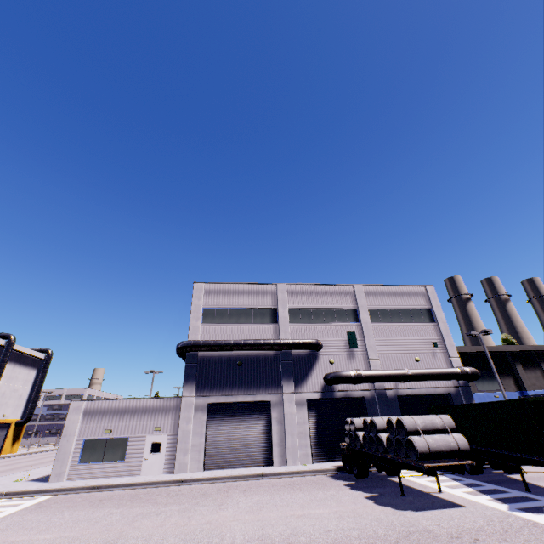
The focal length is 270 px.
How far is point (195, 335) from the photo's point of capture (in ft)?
77.8

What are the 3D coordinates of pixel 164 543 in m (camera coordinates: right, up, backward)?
(-3.40, -8.59, -8.60)

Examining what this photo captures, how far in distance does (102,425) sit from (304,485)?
15109 mm

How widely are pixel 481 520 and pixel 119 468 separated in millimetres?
20875

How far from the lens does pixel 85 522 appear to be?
10922 mm

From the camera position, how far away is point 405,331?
1040 inches

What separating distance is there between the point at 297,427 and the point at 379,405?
7254 millimetres

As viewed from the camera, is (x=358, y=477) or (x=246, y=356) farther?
(x=246, y=356)

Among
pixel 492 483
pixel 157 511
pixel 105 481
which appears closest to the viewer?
pixel 157 511

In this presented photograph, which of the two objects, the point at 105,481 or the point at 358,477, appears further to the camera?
the point at 105,481

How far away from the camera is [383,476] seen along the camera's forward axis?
16469 mm

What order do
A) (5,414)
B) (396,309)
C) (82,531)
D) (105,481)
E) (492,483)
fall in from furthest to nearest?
(5,414), (396,309), (105,481), (492,483), (82,531)

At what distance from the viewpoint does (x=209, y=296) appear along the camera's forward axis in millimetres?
25812

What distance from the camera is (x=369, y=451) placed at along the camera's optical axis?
15172 mm

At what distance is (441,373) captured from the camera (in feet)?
76.3

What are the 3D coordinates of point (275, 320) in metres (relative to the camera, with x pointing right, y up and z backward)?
(0.36, -4.52, -25.58)

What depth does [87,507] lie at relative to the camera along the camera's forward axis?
13.1 meters

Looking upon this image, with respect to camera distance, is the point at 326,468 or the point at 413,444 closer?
the point at 413,444

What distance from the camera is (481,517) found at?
9.47m

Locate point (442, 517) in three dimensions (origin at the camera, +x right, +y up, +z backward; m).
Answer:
(6.04, -8.69, -9.64)

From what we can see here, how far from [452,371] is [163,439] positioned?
24183mm

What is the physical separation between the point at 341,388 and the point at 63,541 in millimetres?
19113

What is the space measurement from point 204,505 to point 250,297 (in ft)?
53.0
